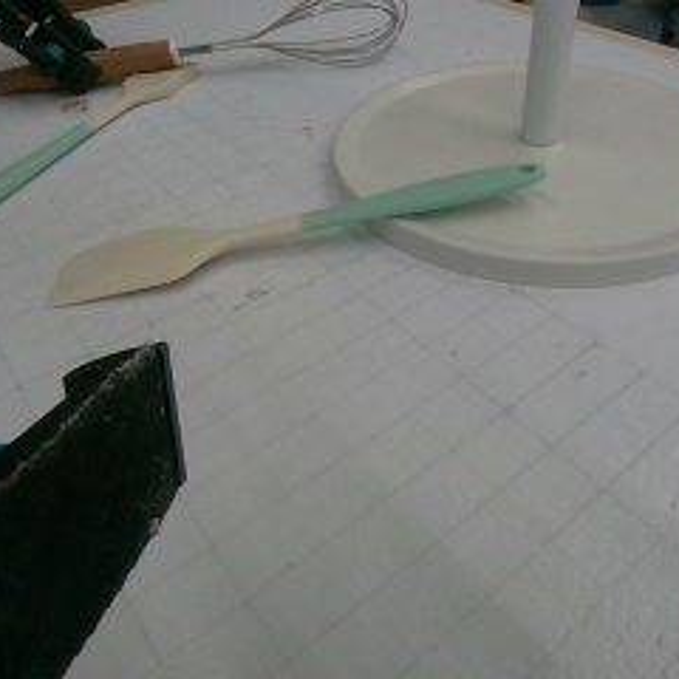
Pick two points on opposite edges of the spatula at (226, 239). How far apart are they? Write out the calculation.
True size ≈ 20.1 cm
Edges: (58, 282), (527, 164)
Size in pixels = √((527 − 58)² + (282 − 164)²) = 484 px
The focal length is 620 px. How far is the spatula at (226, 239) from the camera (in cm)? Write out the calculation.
Depth = focal length × true size ÷ size in pixels = 620 × 20.1 ÷ 484 = 25.7 cm
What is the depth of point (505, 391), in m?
0.204
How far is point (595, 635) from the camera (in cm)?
14.8
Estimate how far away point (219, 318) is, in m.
0.234
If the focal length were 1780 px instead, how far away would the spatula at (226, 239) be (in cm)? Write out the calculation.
Depth = focal length × true size ÷ size in pixels = 1780 × 20.1 ÷ 484 = 73.9 cm
